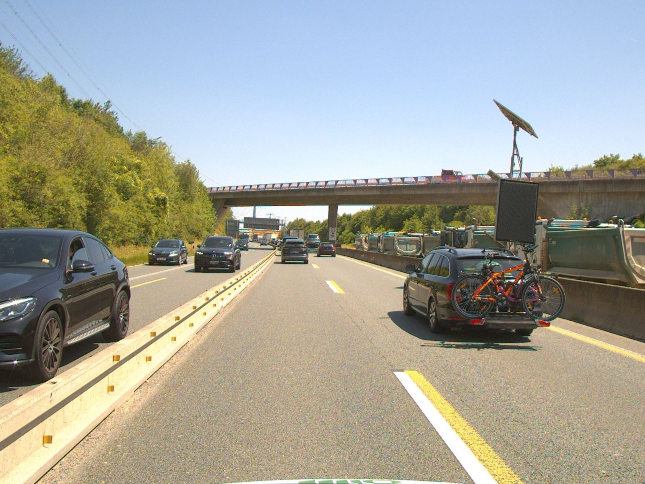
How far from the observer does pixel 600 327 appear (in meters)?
12.4

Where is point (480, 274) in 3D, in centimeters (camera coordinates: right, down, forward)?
(231, 45, 956)

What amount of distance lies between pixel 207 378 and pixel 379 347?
3231 mm

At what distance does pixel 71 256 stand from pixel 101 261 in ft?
3.99

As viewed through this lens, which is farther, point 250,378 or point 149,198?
point 149,198

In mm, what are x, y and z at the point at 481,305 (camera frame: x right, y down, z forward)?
(2345, 892, 9656)

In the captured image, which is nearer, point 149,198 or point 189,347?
point 189,347

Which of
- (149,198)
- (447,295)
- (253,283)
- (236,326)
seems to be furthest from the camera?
(149,198)

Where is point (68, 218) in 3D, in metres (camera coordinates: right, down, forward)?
(-13.79, -1.24, 35.15)

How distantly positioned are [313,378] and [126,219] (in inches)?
1660

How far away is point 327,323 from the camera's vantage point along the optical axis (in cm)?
1230

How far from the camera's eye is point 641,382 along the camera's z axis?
7356 mm

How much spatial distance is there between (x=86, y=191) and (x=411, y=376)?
38521 mm

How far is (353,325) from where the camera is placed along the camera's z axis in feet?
39.0

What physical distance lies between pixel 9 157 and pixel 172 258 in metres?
10.3

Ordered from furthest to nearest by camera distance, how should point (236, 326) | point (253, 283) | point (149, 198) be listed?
point (149, 198) → point (253, 283) → point (236, 326)

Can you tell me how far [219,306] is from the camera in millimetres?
13454

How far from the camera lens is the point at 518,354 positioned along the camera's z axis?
29.8 feet

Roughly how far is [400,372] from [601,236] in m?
15.1

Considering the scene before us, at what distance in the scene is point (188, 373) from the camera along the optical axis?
750 centimetres

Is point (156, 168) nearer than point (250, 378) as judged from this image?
No

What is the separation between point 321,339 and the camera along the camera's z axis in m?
10.4

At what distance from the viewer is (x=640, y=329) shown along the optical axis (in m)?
11.5
